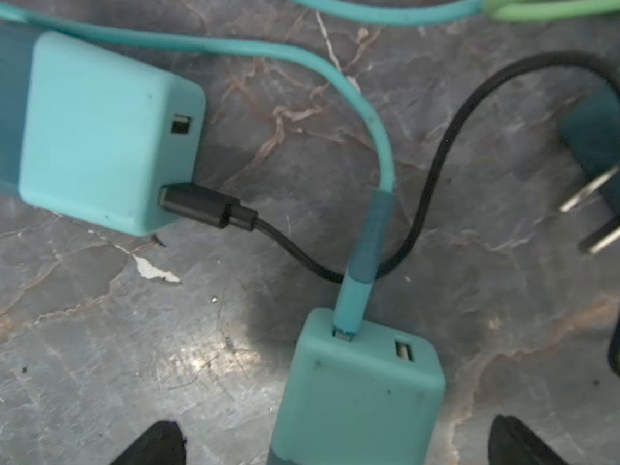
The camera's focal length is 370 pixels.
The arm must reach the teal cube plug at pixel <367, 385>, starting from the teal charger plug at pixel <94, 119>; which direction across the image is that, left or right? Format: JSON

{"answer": "right"}

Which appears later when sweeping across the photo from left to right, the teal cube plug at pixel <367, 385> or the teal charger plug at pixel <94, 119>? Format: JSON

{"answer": "the teal cube plug"}

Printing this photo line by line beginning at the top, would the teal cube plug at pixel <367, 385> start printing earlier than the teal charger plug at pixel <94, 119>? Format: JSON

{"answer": "no"}

